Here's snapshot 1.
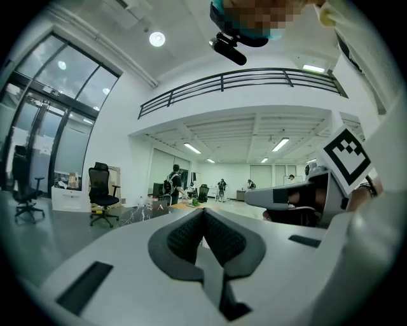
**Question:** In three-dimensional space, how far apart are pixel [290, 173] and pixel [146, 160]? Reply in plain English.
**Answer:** About 9.01 m.

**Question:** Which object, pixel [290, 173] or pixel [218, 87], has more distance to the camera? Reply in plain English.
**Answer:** Pixel [290, 173] is further away.

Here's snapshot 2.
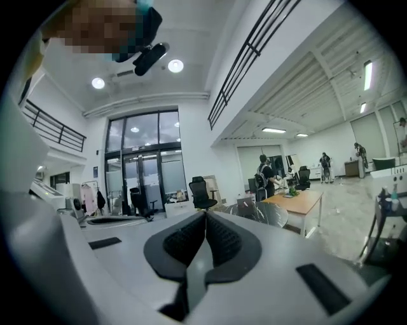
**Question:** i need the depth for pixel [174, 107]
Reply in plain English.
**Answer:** 4.08 m.

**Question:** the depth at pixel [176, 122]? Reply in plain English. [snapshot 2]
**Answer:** Pixel [176, 122] sits about 4.13 m away.

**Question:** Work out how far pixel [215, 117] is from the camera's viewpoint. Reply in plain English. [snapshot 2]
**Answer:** I'd estimate 3.50 m.

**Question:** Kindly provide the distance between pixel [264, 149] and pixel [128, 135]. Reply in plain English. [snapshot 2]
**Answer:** About 6.96 m.

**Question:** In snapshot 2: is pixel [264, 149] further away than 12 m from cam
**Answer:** no

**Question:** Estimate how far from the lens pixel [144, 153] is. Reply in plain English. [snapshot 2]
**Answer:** The depth is 3.63 m.

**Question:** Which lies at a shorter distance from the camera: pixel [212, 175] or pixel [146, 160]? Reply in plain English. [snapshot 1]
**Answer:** Pixel [146, 160] sits closer.

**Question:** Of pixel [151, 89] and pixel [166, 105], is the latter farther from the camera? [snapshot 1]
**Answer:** no

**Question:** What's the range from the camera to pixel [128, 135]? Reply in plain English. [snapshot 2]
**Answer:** Approximately 3.57 m.

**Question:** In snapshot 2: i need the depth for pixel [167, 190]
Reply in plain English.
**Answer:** About 3.60 m from the camera.

